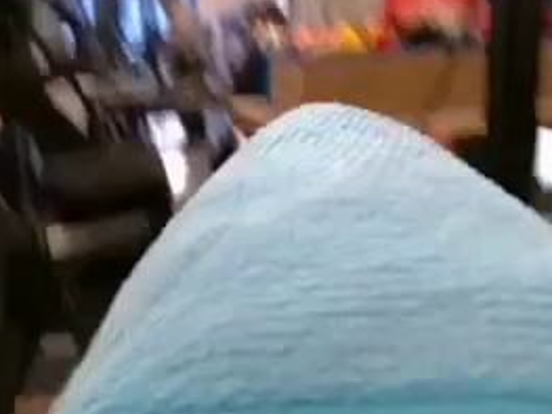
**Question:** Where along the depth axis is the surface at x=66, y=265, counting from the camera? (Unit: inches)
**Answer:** 8.8 in

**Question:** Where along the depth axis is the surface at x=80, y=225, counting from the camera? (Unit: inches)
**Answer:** 8.9 in

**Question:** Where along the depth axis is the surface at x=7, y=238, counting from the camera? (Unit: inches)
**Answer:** 8.2 in

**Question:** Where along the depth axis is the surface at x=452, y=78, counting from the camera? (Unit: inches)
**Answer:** 97.6 in

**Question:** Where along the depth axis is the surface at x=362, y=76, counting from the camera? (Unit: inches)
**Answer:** 93.1 in

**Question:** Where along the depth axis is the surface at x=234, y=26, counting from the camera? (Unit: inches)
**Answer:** 158.0 in

